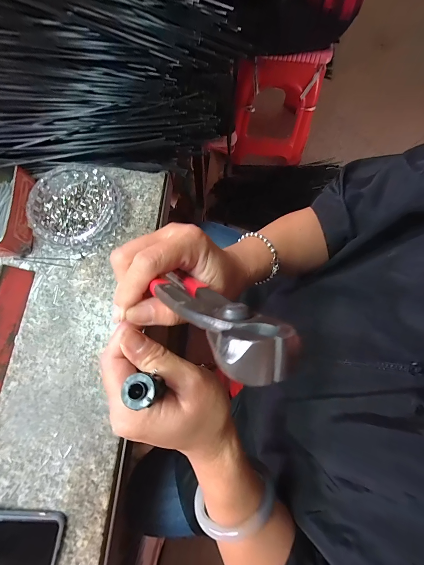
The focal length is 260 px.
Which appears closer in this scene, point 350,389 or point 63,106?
point 350,389

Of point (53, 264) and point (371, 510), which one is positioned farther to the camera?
point (53, 264)

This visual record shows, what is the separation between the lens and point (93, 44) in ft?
1.250

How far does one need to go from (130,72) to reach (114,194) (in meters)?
0.181

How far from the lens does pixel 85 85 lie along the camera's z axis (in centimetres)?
38.4

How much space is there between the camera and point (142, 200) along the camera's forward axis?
394mm

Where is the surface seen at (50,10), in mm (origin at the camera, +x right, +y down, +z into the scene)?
(-223, -376, 374)

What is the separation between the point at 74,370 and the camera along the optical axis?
1.092 ft

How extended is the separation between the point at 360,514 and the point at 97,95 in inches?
21.83

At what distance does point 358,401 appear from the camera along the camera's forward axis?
0.633 ft

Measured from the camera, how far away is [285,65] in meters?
0.897

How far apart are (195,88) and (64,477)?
575mm

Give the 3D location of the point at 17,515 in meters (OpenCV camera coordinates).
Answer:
(-0.212, 0.255, 0.281)

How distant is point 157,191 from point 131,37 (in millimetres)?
215

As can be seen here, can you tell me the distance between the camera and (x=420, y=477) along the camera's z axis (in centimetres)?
15.4

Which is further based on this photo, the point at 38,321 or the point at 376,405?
the point at 38,321

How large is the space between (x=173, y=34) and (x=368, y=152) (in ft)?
4.820

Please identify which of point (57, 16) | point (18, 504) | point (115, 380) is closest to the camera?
point (115, 380)

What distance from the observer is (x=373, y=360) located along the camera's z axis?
0.209 m

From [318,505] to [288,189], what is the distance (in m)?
1.284

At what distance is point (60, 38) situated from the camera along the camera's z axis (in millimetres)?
382

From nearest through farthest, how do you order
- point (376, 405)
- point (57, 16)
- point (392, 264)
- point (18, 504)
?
point (376, 405) → point (392, 264) → point (18, 504) → point (57, 16)

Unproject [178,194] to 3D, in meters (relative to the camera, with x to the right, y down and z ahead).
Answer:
(-0.137, -0.360, 1.083)
